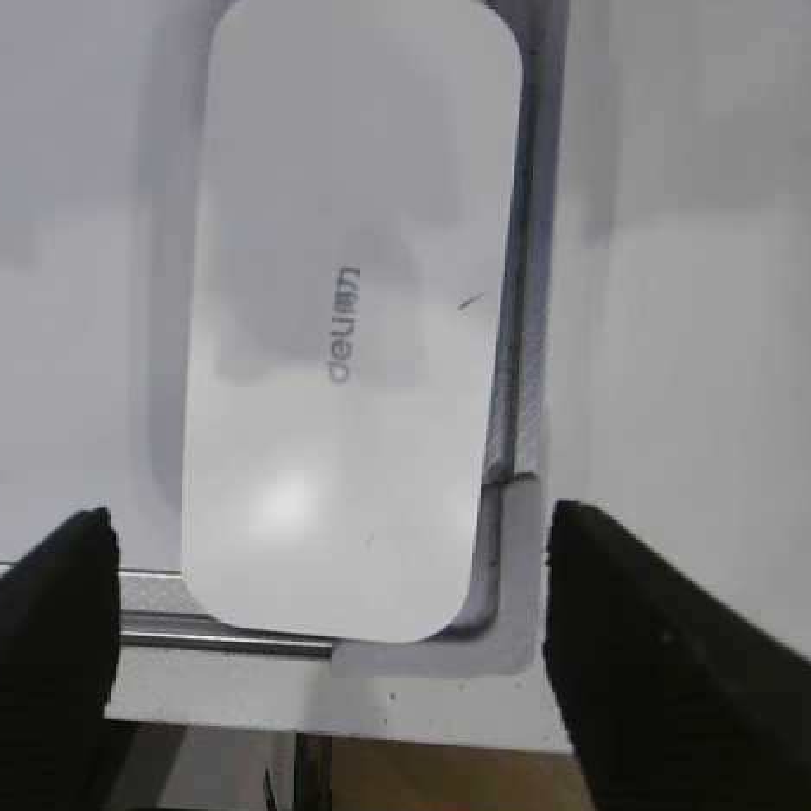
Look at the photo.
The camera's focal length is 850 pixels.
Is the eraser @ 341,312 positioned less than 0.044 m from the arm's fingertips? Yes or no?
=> no
